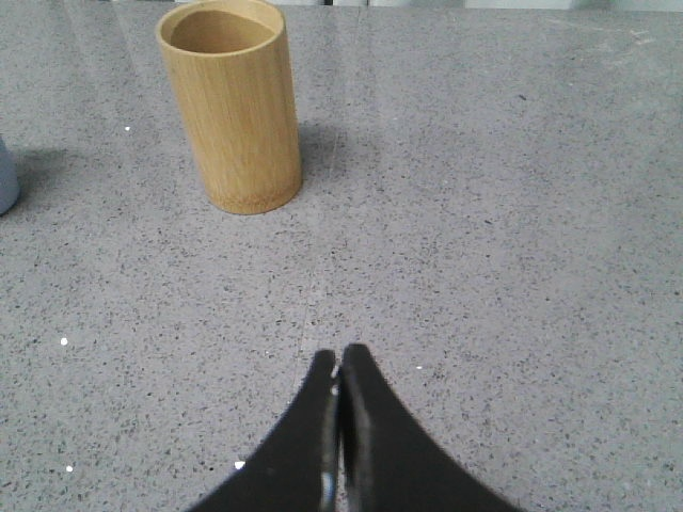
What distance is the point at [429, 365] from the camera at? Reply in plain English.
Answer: The z-distance from the camera to the point at [429, 365] is 30.9 centimetres.
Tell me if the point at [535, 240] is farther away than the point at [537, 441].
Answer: Yes
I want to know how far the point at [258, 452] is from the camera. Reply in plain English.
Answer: From the lens, the point at [258, 452] is about 7.5 centimetres away.
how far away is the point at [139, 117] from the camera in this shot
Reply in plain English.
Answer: The range from the camera to the point at [139, 117] is 48.9 centimetres.
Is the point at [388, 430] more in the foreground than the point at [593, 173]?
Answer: Yes
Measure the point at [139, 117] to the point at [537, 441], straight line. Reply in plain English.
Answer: Going straight from the point at [139, 117] to the point at [537, 441] covers 42.0 centimetres.
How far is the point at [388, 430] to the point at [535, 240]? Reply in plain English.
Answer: From the point at [388, 430] to the point at [535, 240] it is 32.4 centimetres.
